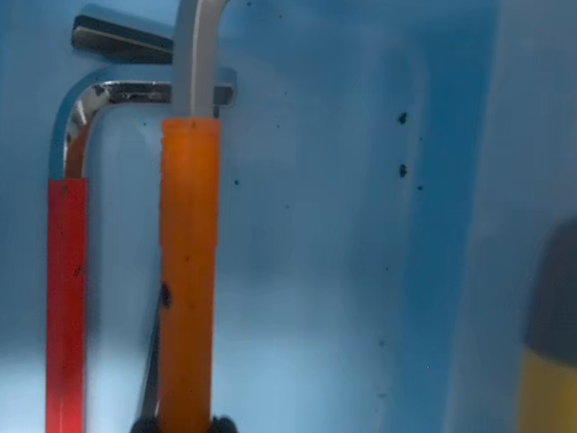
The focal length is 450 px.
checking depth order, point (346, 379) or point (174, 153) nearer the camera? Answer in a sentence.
Point (174, 153) is closer to the camera.
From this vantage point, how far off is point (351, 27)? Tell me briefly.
15.4 centimeters.
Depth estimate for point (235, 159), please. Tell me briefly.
Somewhere near 14.2 centimeters.
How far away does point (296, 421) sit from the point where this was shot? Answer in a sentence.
It's 16.0 centimeters away.
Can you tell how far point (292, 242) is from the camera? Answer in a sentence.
The depth is 15.3 centimeters.
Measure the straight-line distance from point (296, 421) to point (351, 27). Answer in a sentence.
My estimate is 12.4 centimeters.
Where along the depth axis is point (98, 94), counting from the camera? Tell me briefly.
Depth: 12.1 centimeters.
